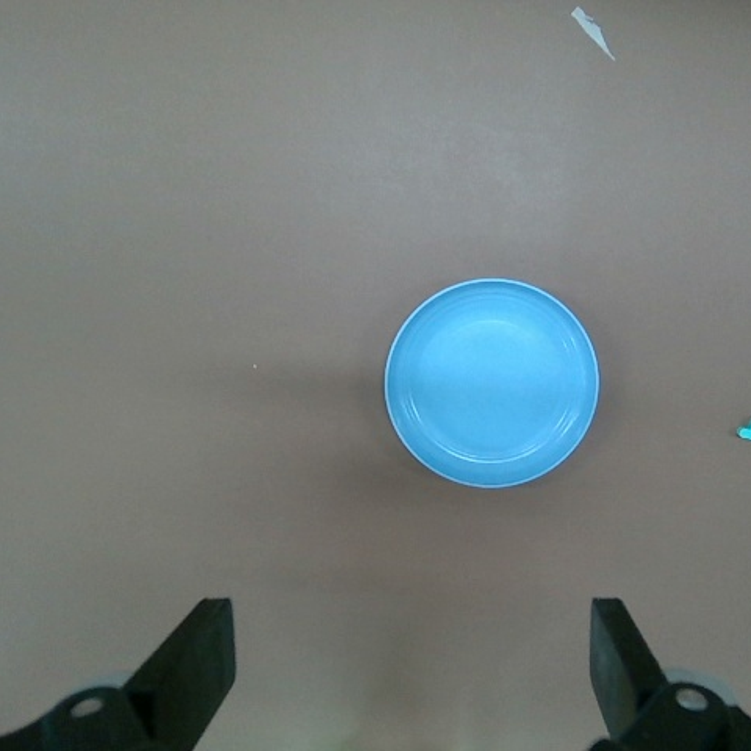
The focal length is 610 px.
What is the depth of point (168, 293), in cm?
56.4
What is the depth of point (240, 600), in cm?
62.5
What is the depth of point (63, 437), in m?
0.59
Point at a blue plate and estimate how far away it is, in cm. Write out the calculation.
Pixel: (490, 371)
Edge pixels: (417, 458), (566, 308)
Span in pixels = √((566 - 417)² + (458 - 308)²) = 211 px
Real span ≈ 19.6 cm
Distance = focal length × real span / span in pixels = 610 × 19.6 / 211 = 56.7 cm
